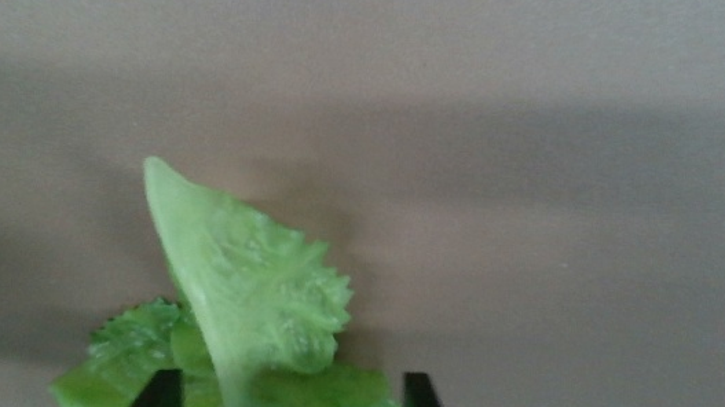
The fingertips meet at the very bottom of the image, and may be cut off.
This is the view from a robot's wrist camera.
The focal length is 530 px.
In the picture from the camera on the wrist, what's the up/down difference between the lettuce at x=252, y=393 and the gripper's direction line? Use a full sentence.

The gripper's vertical error to the lettuce at x=252, y=393, expressed in its own frame, is 0.2 inches up.

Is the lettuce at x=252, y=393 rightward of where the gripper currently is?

no

